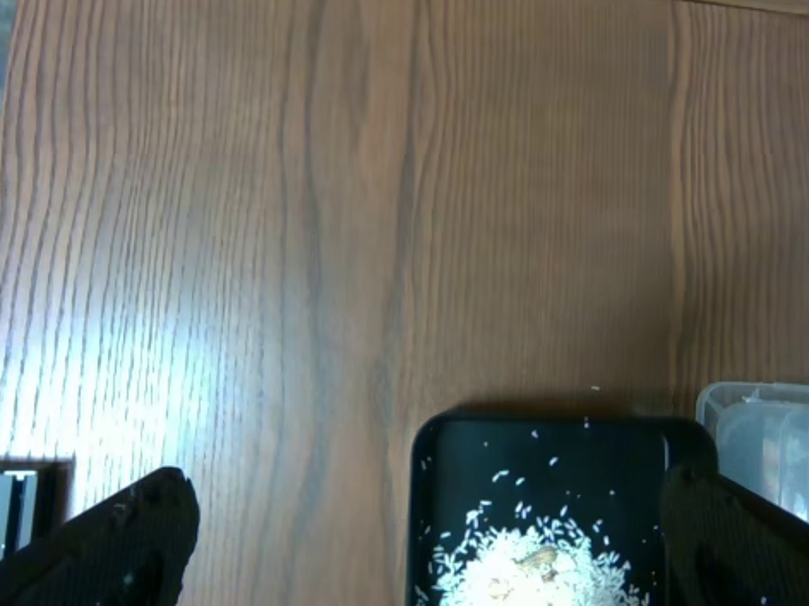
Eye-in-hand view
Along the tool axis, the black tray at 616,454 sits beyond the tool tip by 217 millimeters.
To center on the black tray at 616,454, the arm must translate right.
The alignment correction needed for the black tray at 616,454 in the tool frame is 129 millimeters to the right and 184 millimeters down.
